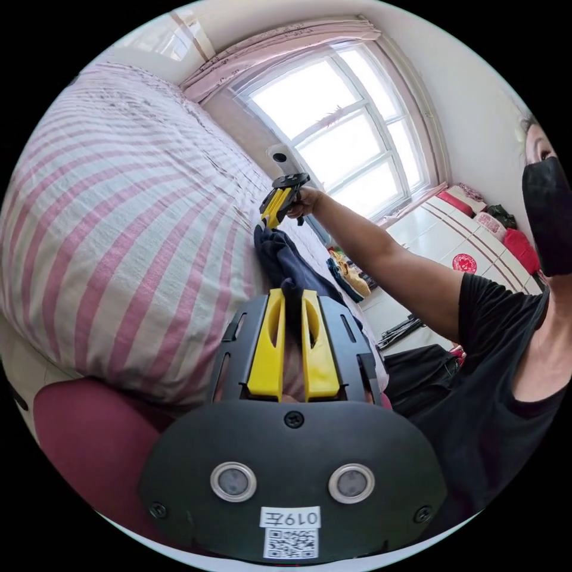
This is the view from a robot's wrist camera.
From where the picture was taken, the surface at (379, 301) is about 78.6 in away.
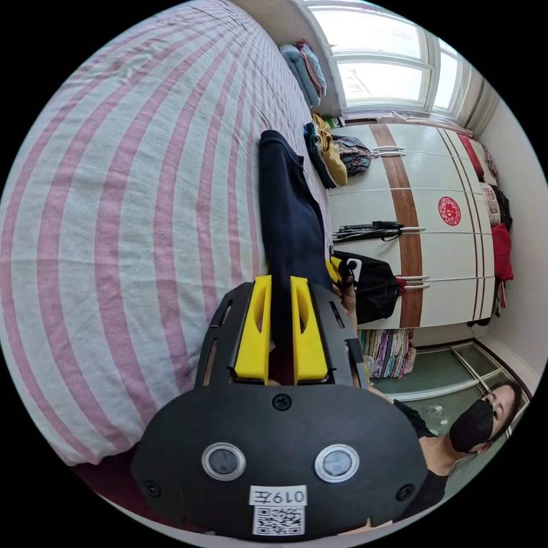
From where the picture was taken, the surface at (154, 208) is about 3.4 in away.
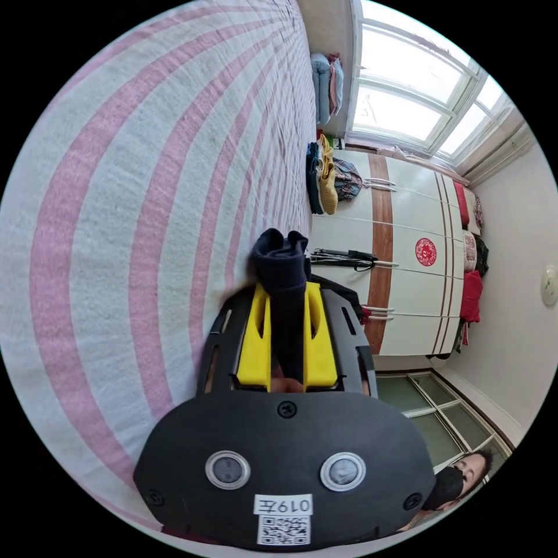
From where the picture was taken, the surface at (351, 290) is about 63.6 in away.
